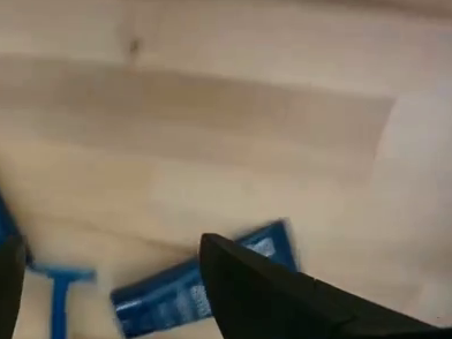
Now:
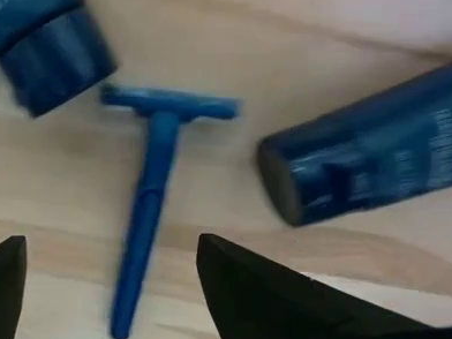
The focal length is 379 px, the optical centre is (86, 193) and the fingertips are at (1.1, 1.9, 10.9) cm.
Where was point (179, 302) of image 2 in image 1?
out of view
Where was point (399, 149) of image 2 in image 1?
[160, 302]
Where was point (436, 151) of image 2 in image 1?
[178, 304]
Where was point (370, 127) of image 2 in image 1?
[148, 291]
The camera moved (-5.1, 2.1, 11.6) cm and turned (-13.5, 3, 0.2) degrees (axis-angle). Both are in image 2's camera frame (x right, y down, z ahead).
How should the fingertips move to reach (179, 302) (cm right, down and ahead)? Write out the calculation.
Same point in image 1: out of view, so can't triangulate
Estimated depth ≈ 16.6 cm
Right of the camera = (x - centre x) · depth / focal length = (179 - 86) · 16.6 / 379 = 4.1 cm
Down from the camera = (y - centre y) · depth / focal length = (302 - 193) · 16.6 / 379 = 4.8 cm
From the fingertips = (right, down, depth) - fingertips = (4.1, 4.8, 16.6) - (1.1, 1.9, 10.9) = (3.0, 2.9, 5.7) cm
Would the fingertips close on that exact spot? no
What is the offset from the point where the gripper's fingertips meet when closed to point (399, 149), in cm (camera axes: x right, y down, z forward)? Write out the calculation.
Same point in image 1: (160, 302)
Lens distortion: small
Without the rotation = (160, 302) rotated by (13.5, -3, -0.2) degrees = (137, 209)
Disparity in x = 137 - 399 = -262 px
Pixels from centre = 137 - 86 = 51 px
Depth = (focal length · move right - pixels from centre · move ahead) / disparity = (379 · (-5.1) - 51 · 11.6) / (-262) = (-1932.9 - 591.6) / (-262) = -2524.5 / (-262) = 9.6 cm
Right of the camera ≈ 8.1 cm
Down from the camera ≈ -1.1 cm
From the fingertips = (right, down, depth) - fingertips = (8.1, -1.1, 9.6) - (1.1, 1.9, 10.9) = (7.0, -3.0, -1.3) cm
Would the fingertips close on that exact spot? no
